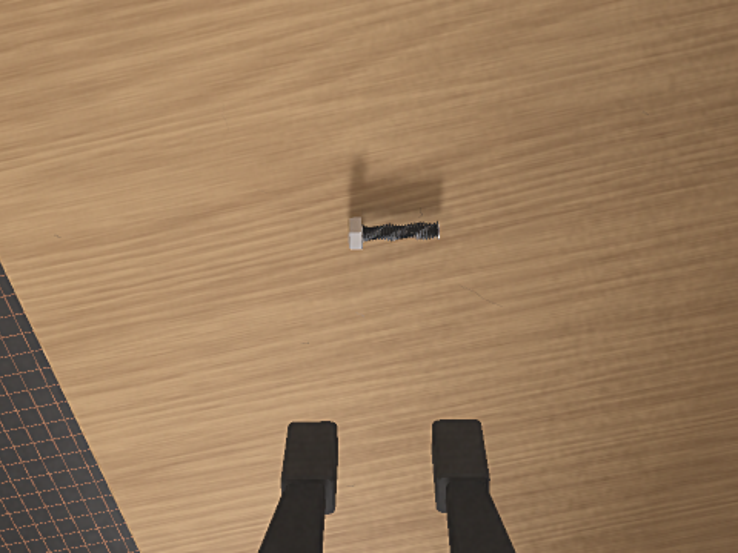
Please estimate how far the point at (x=660, y=456) lies from the bolt at (x=388, y=232). Round it. About 5 inches.
the bolt at (x=388, y=232) vs the point at (x=660, y=456), which is further away The point at (x=660, y=456).
Under 5 inches from the camera, the point at (x=652, y=211)? No.
Camera distance of the point at (x=136, y=460)? Round it. About 13 inches.
Looking at this photo, what's the depth of the point at (x=43, y=327)? Round it. About 12 inches.
Distance of the point at (x=202, y=406) from camera < 10 inches? No.
